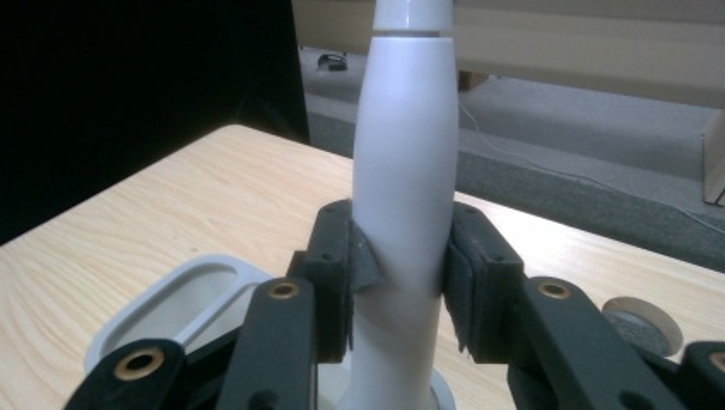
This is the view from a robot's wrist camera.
Let me know whether the white shaft near x=404, y=197 is farther from the camera than 14 cm.
no
Estimate how far the spot at pixel x=696, y=183 lies from the white shaft near x=404, y=197 in the physical scene.
~174.4 cm
What's the range from the camera to the spot at pixel x=94, y=169?
~89.5 cm
What is the true 3D distance from the spot at pixel x=465, y=164 to the spot at pixel x=465, y=301?
~156.8 cm
Would you say the spot at pixel x=465, y=301 lies more than 5 cm from where the camera is?
yes
